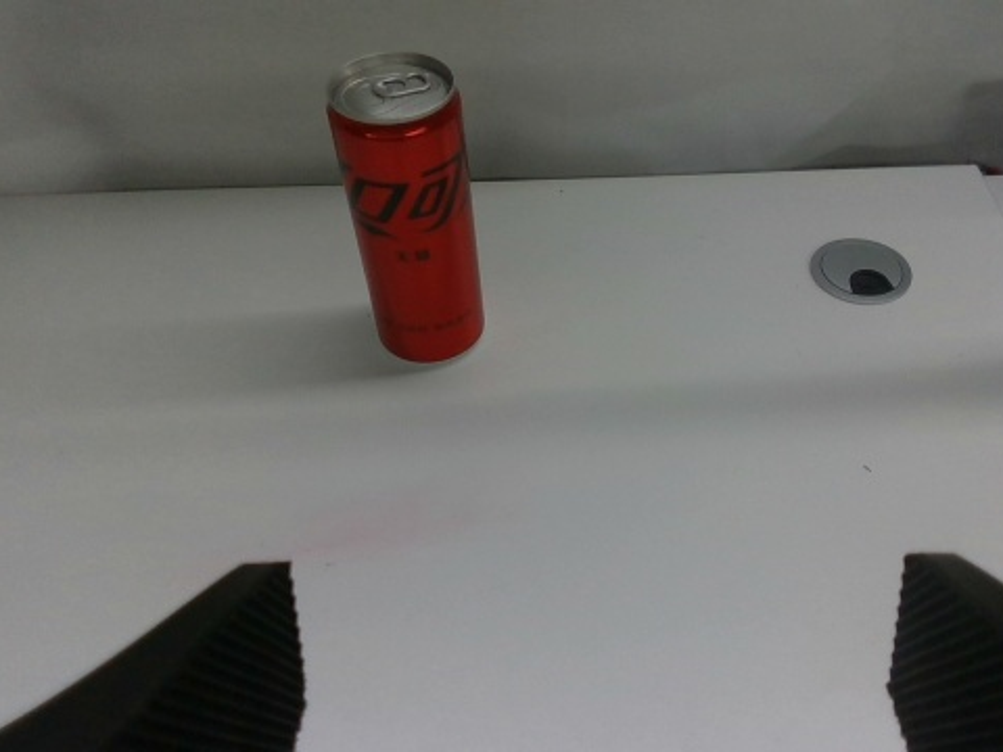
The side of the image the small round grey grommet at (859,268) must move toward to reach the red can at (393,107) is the left.
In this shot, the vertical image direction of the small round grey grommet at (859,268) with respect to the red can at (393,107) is down.
